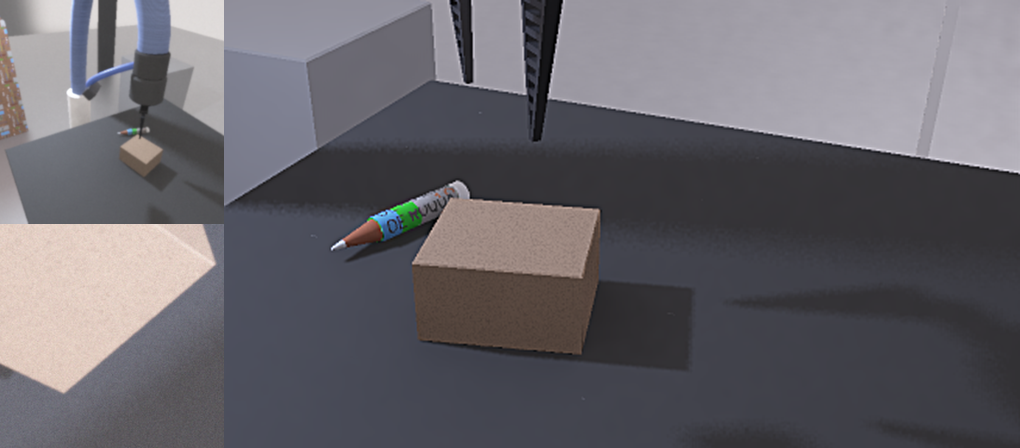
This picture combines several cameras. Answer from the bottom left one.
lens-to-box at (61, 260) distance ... 0.17m.
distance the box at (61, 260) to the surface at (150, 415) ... 0.16m.
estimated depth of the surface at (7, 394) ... 0.29m.
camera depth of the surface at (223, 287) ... 0.25m.
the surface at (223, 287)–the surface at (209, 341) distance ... 0.03m.
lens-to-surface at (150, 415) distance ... 0.31m.
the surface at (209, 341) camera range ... 0.27m.
